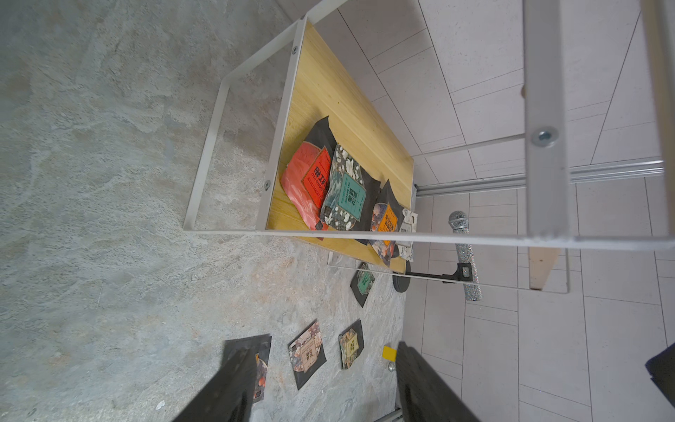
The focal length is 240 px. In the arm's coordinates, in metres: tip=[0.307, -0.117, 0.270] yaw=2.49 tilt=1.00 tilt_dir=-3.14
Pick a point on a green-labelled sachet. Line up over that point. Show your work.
Green-labelled sachet: pixel (347, 193)
Spot straight below the gripper: (144, 283)
Offset right in the picture ≈ 0.130 m
Offset up in the picture ≈ 0.089 m
Picture right, in the arm's axes = (cos(yaw), sin(yaw)) = (cos(2.49), sin(2.49)) = (-0.795, 0.606)
Picture up, in the arm's axes = (-sin(yaw), cos(yaw)) = (-0.606, -0.795)
Move = offset right · picture right + offset up · picture up = 0.130 · (-0.795, 0.606) + 0.089 · (-0.606, -0.795) = (-0.157, 0.008) m
Target = tip + move = (0.307, -0.117) + (-0.157, 0.008) = (0.150, -0.109) m
Distance to move = √((-0.157)² + 0.008²) = 0.157 m
Lined up to begin with (within 0.02 m)? 0.157 ≥ 0.02, so no
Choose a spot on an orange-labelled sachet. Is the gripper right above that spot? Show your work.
Orange-labelled sachet: pixel (387, 222)
Spot straight below the gripper: (144, 283)
Offset right in the picture ≈ 0.228 m
Offset up in the picture ≈ 0.064 m
Picture right, in the arm's axes = (cos(yaw), sin(yaw)) = (cos(2.49), sin(2.49)) = (-0.795, 0.606)
Picture up, in the arm's axes = (-sin(yaw), cos(yaw)) = (-0.606, -0.795)
Move = offset right · picture right + offset up · picture up = 0.228 · (-0.795, 0.606) + 0.064 · (-0.606, -0.795) = (-0.220, 0.087) m
Target = tip + move = (0.307, -0.117) + (-0.220, 0.087) = (0.087, -0.030) m
Distance to move = √((-0.220)² + 0.087²) = 0.237 m
Lined up (within 0.02 m)? 0.237 ≥ 0.02, so no
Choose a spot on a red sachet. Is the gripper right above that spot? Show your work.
Red sachet: pixel (307, 183)
Spot straight below the gripper: (144, 283)
Offset right in the picture ≈ 0.076 m
Offset up in the picture ≈ 0.091 m
Picture right, in the arm's axes = (cos(yaw), sin(yaw)) = (cos(2.49), sin(2.49)) = (-0.795, 0.606)
Picture up, in the arm's axes = (-sin(yaw), cos(yaw)) = (-0.606, -0.795)
Move = offset right · picture right + offset up · picture up = 0.076 · (-0.795, 0.606) + 0.091 · (-0.606, -0.795) = (-0.116, -0.026) m
Target = tip + move = (0.307, -0.117) + (-0.116, -0.026) = (0.191, -0.143) m
Distance to move = √((-0.116)² + (-0.026)²) = 0.119 m
Lined up (within 0.02 m)? 0.119 ≥ 0.02, so no
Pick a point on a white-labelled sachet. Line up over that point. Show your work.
White-labelled sachet: pixel (407, 223)
Spot straight below the gripper: (144, 283)
Offset right in the picture ≈ 0.301 m
Offset up in the picture ≈ 0.066 m
Picture right, in the arm's axes = (cos(yaw), sin(yaw)) = (cos(2.49), sin(2.49)) = (-0.795, 0.606)
Picture up, in the arm's axes = (-sin(yaw), cos(yaw)) = (-0.606, -0.795)
Move = offset right · picture right + offset up · picture up = 0.301 · (-0.795, 0.606) + 0.066 · (-0.606, -0.795) = (-0.279, 0.130) m
Target = tip + move = (0.307, -0.117) + (-0.279, 0.130) = (0.028, 0.013) m
Distance to move = √((-0.279)² + 0.130²) = 0.308 m
Lined up to begin with (within 0.02 m)? 0.308 ≥ 0.02, so no
